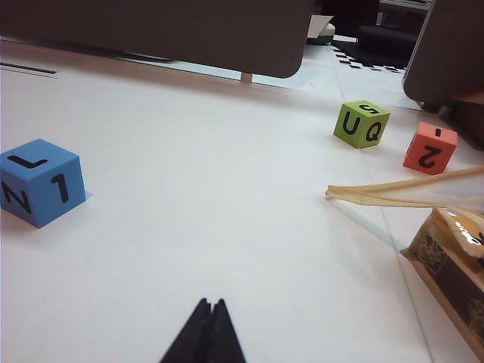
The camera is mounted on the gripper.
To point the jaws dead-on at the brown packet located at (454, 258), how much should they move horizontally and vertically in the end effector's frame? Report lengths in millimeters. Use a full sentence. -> It's 169 millimeters to the right and 113 millimeters down in the gripper's frame.
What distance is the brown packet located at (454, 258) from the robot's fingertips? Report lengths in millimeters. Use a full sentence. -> Right now, the brown packet located at (454, 258) is 248 millimeters from the gripper tips.
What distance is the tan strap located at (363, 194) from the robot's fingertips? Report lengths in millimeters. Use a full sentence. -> Right now, the tan strap located at (363, 194) is 327 millimeters from the gripper tips.
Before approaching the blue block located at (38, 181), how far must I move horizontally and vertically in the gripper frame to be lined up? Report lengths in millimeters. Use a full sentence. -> Move the gripper 162 millimeters to the left and 65 millimeters down.
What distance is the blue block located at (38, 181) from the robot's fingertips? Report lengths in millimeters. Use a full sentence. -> Right now, the blue block located at (38, 181) is 245 millimeters from the gripper tips.
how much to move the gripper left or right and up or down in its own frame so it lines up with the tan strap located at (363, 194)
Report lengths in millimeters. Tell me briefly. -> Move 136 millimeters to the right and 136 millimeters down.
